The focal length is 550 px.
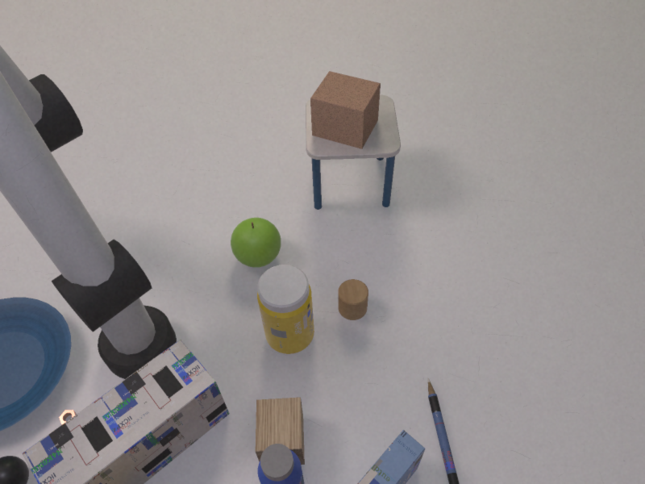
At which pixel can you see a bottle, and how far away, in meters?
[280, 466], 0.500 meters

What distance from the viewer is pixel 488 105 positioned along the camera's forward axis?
3.146 ft

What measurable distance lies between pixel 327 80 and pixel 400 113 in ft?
0.863

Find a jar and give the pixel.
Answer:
(286, 308)

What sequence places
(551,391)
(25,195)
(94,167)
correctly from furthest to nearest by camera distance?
(94,167), (551,391), (25,195)

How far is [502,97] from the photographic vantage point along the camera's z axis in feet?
3.188

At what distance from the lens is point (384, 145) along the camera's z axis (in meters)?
0.735

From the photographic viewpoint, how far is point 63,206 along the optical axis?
19.06 inches

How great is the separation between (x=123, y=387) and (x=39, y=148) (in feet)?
0.819

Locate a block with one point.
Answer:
(280, 425)

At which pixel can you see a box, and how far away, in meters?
(345, 109), 0.690 meters

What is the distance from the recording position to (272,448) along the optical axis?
0.510 metres

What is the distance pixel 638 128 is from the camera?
91.3 centimetres

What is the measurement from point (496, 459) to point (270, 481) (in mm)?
252

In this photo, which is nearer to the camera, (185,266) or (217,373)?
(217,373)

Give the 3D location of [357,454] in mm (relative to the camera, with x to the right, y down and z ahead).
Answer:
(38, 232, 601)

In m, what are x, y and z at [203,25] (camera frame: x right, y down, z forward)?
(-0.246, -0.448, 1.137)

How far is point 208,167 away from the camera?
0.881 metres

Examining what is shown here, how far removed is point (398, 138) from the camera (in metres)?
0.743

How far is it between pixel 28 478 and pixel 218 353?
0.784ft

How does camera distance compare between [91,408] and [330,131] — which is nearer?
[91,408]
